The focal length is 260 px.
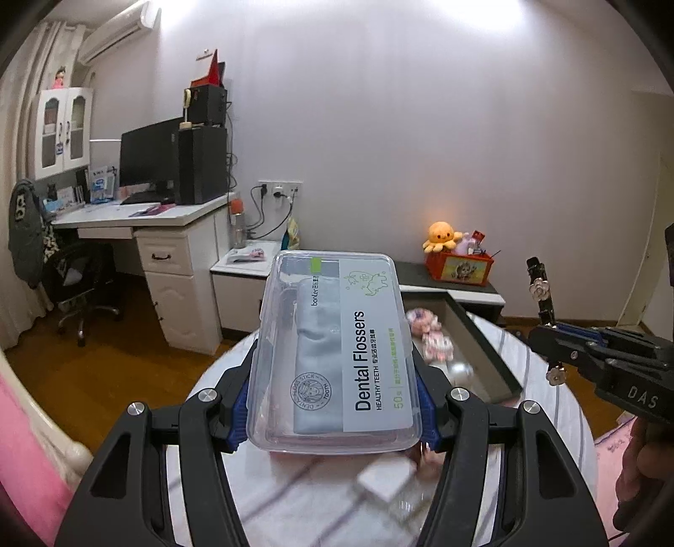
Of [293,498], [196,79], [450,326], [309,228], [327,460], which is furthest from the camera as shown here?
[309,228]

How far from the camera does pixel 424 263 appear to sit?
1449 mm

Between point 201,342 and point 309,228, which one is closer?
point 201,342

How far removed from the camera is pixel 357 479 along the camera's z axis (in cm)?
17.7

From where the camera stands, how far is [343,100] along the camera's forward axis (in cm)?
109.4

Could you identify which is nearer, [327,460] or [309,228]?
[327,460]

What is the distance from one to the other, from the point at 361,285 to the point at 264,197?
4.470ft

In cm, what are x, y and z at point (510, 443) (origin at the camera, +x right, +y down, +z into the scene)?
(5.8, 5.4, 5.5)

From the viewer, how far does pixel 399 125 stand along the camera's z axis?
113.0 centimetres

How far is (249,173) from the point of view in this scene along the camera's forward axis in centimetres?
129.9

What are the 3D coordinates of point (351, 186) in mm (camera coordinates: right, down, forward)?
(107, -475, 1297)

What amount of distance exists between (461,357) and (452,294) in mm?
894

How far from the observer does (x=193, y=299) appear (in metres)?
1.049

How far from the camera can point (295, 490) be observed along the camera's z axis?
0.574 ft

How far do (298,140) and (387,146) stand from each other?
46.2 centimetres

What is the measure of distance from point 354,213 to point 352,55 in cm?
89.3

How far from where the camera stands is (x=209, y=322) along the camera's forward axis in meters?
1.184

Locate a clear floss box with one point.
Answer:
(333, 349)
